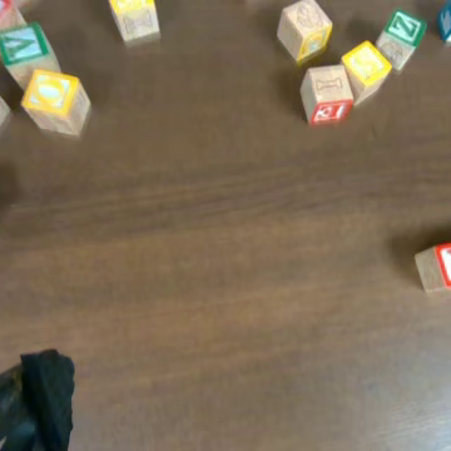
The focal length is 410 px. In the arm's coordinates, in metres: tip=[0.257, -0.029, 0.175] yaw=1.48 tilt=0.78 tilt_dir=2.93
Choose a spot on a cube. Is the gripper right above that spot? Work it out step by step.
Cube: pixel (55, 102)
Spot straight below the gripper: (238, 364)
Error right in the picture ≈ -0.130 m
Error up in the picture ≈ 0.168 m
Picture right, in the arm's axes = (cos(yaw), sin(yaw)) = (cos(1.48), sin(1.48)) = (0.091, 0.996)
Picture up, in the arm's axes = (-sin(yaw), cos(yaw)) = (-0.996, 0.091)
Move = error right × picture right + error up × picture up = -0.130 × (0.091, 0.996) + 0.168 × (-0.996, 0.091) = (-0.179, -0.114) m
New position = tip + move = (0.257, -0.029) + (-0.179, -0.114) = (0.078, -0.143) m
Length of the move = √((-0.179)² + (-0.114)²) = 0.212 m
Lined up (within 0.02 m)? 0.212 ≥ 0.02, so no
